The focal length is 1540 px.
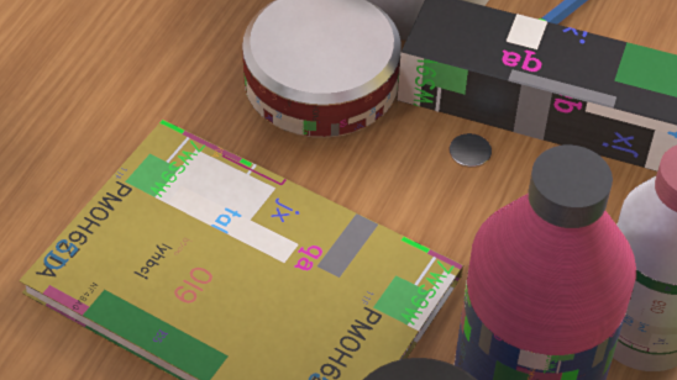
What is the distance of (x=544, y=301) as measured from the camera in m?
0.60

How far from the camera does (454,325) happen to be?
2.473ft

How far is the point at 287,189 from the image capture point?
31.07 inches

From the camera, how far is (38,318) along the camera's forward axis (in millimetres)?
751

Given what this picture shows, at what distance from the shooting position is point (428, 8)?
83.2 cm

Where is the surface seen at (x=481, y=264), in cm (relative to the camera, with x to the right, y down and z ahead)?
(5.7, 3.0, 61.5)

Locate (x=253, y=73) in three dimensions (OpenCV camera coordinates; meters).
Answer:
(-0.045, -0.062, 0.811)

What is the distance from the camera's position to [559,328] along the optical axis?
1.976 ft

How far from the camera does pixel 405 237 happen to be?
0.77 m

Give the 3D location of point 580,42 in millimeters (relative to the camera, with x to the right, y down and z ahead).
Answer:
(128, -78, 818)

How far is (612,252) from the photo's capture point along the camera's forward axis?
60.1cm

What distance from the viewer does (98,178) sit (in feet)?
2.64
